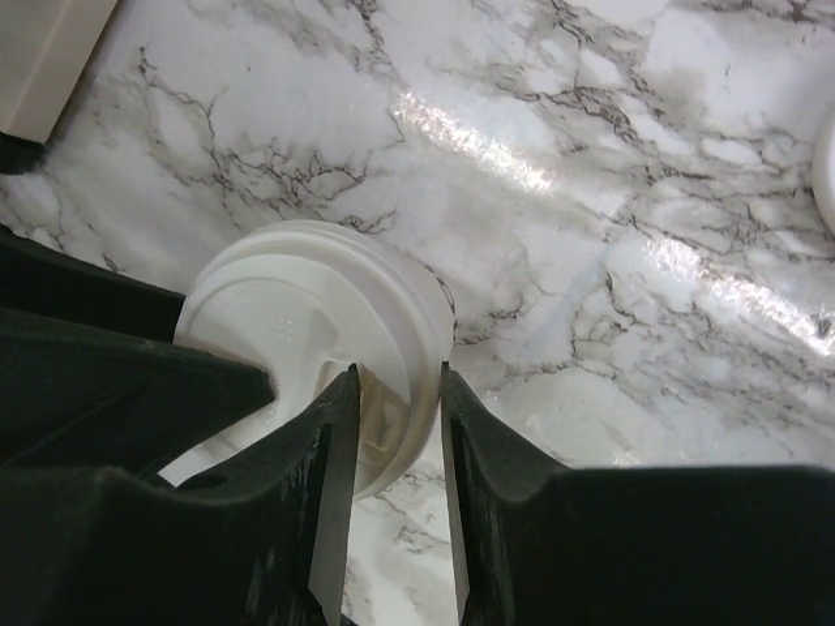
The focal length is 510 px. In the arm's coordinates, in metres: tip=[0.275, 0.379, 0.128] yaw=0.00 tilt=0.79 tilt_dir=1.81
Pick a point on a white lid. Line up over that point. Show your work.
White lid: at (305, 300)
Where the gripper would land: (399, 383)
Error right in the image ~ -0.026 m
Error up in the image ~ 0.024 m
Image right, in the arm's axes = (cos(yaw), sin(yaw)) = (cos(0.00), sin(0.00)) = (1.000, 0.000)
Image up, in the arm's axes = (-sin(yaw), cos(yaw)) = (0.000, 1.000)
Move = error right * image right + error up * image up = -0.026 * (1.000, 0.000) + 0.024 * (0.000, 1.000) = (-0.026, 0.024) m
Goal = tip + move = (0.275, 0.379) + (-0.026, 0.024) = (0.249, 0.403) m
Length of the move = sqrt((-0.026)**2 + 0.024**2) = 0.035 m
Lined up to begin with (within 0.02 m)? 0.035 >= 0.02, so no
